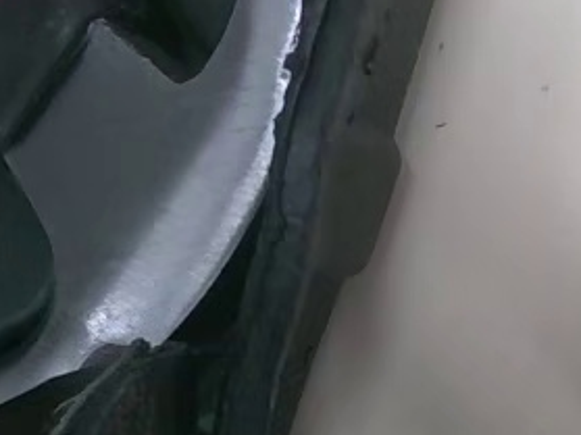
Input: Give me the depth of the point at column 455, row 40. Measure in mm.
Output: 112 millimetres
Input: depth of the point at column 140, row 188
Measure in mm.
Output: 104 millimetres
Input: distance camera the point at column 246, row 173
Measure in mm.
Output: 95 millimetres
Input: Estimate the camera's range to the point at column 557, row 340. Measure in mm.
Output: 102 millimetres
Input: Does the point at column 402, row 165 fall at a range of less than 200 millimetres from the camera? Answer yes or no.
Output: yes
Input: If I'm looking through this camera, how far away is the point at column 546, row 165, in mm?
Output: 105 millimetres
